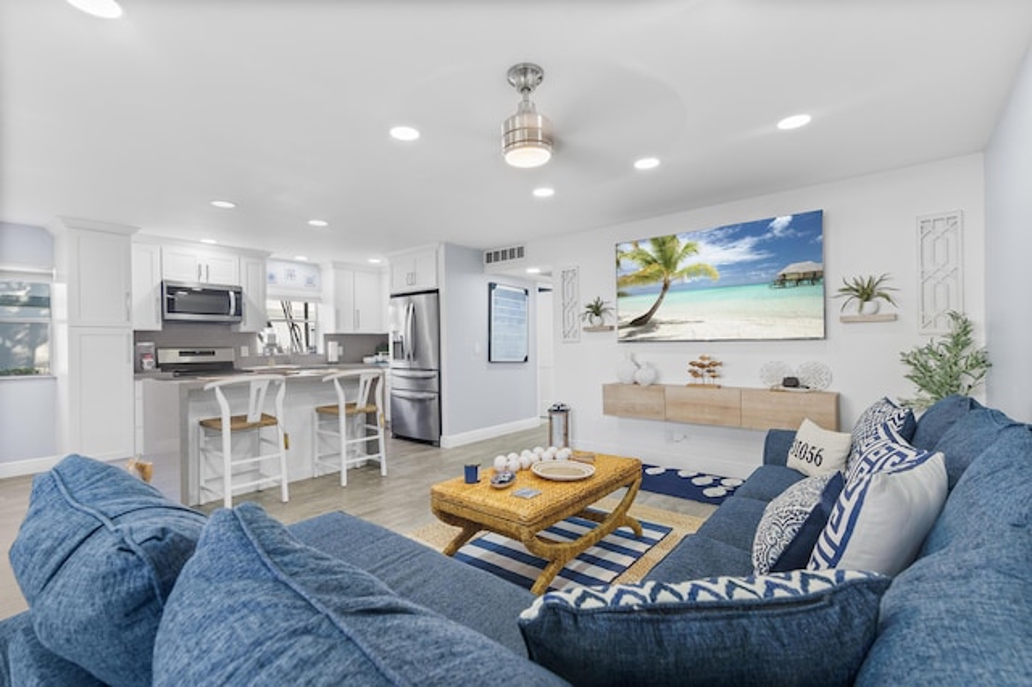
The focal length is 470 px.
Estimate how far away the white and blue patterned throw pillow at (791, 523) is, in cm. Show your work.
Endpoints: (840, 472), (755, 572)
Physical span ≈ 35.5 cm
Apparent span = √((840 - 755)² + (572 - 472)²) = 131 px
Depth = focal length · physical span / apparent span = 470 · 35.5 / 131 = 127.4 cm
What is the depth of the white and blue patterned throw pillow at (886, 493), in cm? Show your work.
Endpoints: (888, 427), (825, 569)
Physical span ≈ 33.6 cm
Apparent span = √((888 - 825)² + (569 - 427)²) = 155 px
Depth = focal length · physical span / apparent span = 470 · 33.6 / 155 = 101.9 cm
